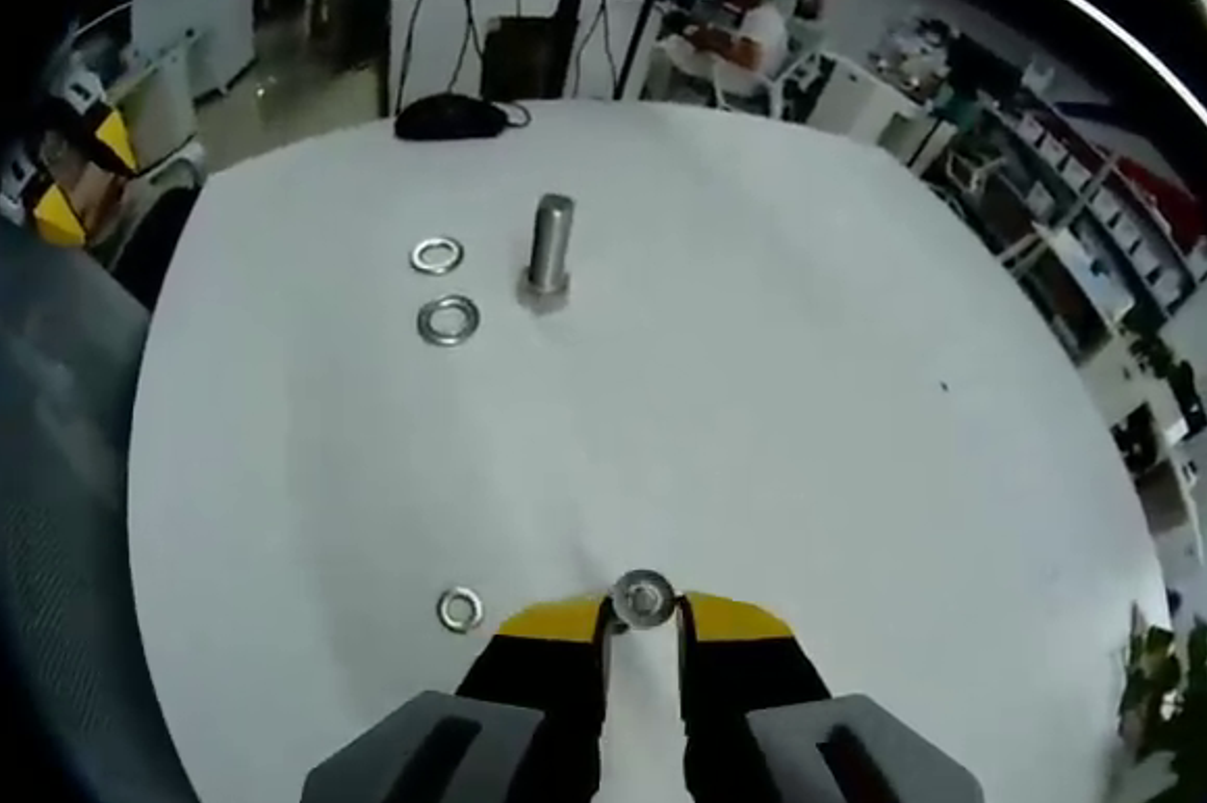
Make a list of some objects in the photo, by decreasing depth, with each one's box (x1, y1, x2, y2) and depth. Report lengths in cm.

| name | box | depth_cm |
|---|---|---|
| white chair | [712, 31, 824, 121] | 240.9 |
| black computer mouse | [395, 92, 508, 141] | 32.4 |
| silver metal washer | [410, 237, 464, 275] | 25.7 |
| silver metal bolt | [520, 193, 574, 308] | 23.9 |
| silver metal washer | [416, 295, 481, 347] | 23.8 |
| silver metal washer | [437, 587, 485, 634] | 15.7 |
| silver metal washer | [610, 570, 676, 628] | 12.3 |

